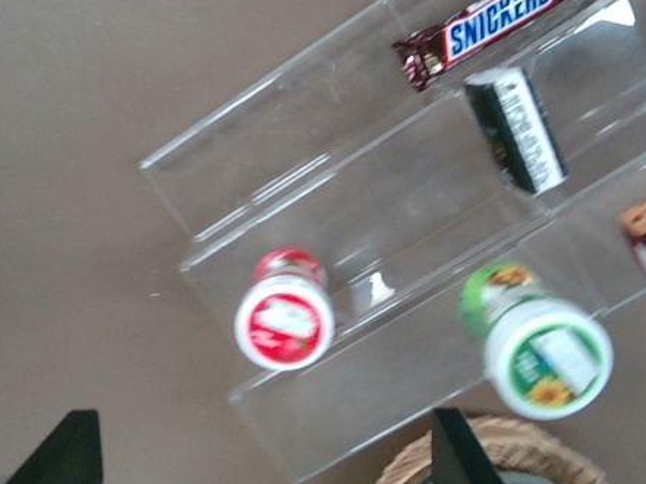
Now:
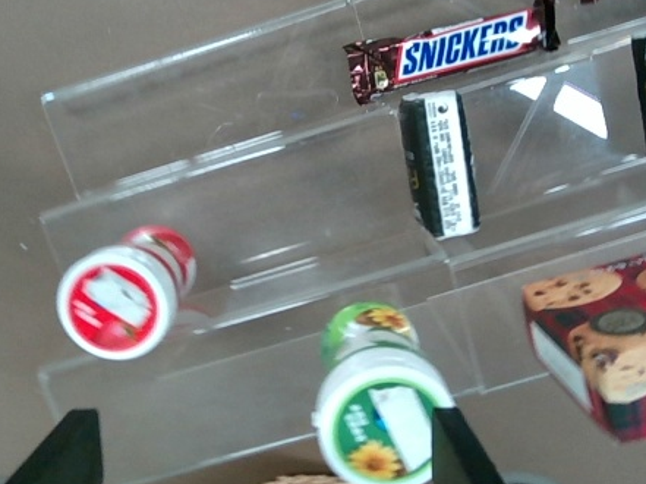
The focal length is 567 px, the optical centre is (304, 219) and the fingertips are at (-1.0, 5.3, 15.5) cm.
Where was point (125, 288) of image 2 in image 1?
[290, 309]
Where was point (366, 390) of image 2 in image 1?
[528, 340]
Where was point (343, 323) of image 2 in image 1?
[478, 289]
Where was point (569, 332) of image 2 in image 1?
out of view
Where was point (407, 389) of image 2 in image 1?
[563, 329]
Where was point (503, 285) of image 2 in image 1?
[596, 218]
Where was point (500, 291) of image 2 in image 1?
[595, 224]
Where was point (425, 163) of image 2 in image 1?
[507, 136]
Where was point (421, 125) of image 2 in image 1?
[495, 105]
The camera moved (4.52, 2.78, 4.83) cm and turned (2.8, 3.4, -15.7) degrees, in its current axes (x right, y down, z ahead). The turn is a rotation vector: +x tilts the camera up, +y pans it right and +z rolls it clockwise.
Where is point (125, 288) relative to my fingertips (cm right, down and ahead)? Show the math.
Match in image 1: (290, 309)
Lens distortion: small
With the camera's turn undone = (290, 309) rotated by (-2.8, -3.4, 15.7) degrees = (228, 326)
Disparity in x = 228 - 125 = 103 px
Pixels from centre = 228 - 304 = -76 px
Depth = (focal length * move right - pixels from centre * move ahead) / disparity = (567 * 4.52 - (-76) * 4.83) / 103 = (2562.84 - (-367.08)) / 103 = 2929.92 / 103 = 28.4 cm
Right of the camera = (x - centre x) * depth / focal length = (125 - 304) * 28.4 / 567 = -9.0 cm
Down from the camera = (y - centre y) * depth / focal length = (288 - 219) * 28.4 / 567 = 3.5 cm
From the fingertips = (right, down, depth) - fingertips = (-9.0, 3.5, 28.4) - (-1.0, 5.3, 15.5) = (-8.0, -1.8, 12.9) cm
Is that point where the fingertips would close? no
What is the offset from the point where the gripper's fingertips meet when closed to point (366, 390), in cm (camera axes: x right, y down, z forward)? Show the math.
Match in image 1: (528, 340)
Lens distortion: small
With the camera's turn undone = (528, 340) rotated by (-2.8, -3.4, 15.7) degrees = (449, 418)
Disparity in x = 449 - 366 = 83 px
Pixels from centre = 449 - 304 = 145 px
Depth = (focal length * move right - pixels from centre * move ahead) / disparity = (567 * 4.52 - 145 * 4.83) / 83 = (2562.84 - 700.35) / 83 = 1862.49 / 83 = 22.4 cm
Right of the camera = (x - centre x) * depth / focal length = (366 - 304) * 22.4 / 567 = 2.4 cm
Down from the camera = (y - centre y) * depth / focal length = (390 - 219) * 22.4 / 567 = 6.8 cm
From the fingertips = (right, down, depth) - fingertips = (2.4, 6.8, 22.4) - (-1.0, 5.3, 15.5) = (3.4, 1.5, 6.9) cm
Is that point where the fingertips would close? no
